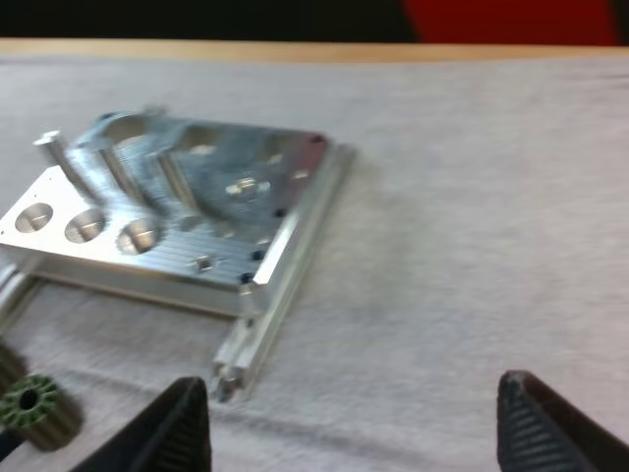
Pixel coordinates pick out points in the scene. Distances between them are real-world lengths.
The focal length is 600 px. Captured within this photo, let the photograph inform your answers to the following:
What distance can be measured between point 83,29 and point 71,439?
3.309ft

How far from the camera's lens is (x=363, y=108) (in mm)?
635

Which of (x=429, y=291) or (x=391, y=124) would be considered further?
(x=391, y=124)

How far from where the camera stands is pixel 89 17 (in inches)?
46.47

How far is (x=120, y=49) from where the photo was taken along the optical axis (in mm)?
802

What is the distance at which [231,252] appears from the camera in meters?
0.438

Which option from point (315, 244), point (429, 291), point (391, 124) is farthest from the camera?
point (391, 124)

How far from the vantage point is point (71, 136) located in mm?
675

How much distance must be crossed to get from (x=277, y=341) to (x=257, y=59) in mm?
421

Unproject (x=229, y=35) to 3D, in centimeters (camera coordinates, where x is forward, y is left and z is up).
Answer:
(113.6, 17.5, 39.5)

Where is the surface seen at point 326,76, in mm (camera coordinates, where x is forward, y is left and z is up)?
(690, -5, 194)

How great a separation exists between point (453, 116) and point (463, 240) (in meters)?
0.170

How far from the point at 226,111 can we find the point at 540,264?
0.379m

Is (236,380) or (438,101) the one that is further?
(438,101)

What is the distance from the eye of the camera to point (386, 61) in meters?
0.697

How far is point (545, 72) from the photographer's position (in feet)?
2.071

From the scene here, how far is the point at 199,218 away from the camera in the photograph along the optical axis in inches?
18.48

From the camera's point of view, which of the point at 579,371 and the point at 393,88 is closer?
the point at 579,371

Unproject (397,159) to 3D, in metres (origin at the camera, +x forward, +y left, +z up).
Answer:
(0.570, -0.072, 0.081)

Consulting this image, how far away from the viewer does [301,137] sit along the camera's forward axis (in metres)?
0.522

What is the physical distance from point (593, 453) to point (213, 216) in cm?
40.6

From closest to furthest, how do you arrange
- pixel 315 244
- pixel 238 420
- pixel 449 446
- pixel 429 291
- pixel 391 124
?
pixel 449 446 < pixel 238 420 < pixel 429 291 < pixel 315 244 < pixel 391 124

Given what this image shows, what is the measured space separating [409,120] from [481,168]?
10.3 cm
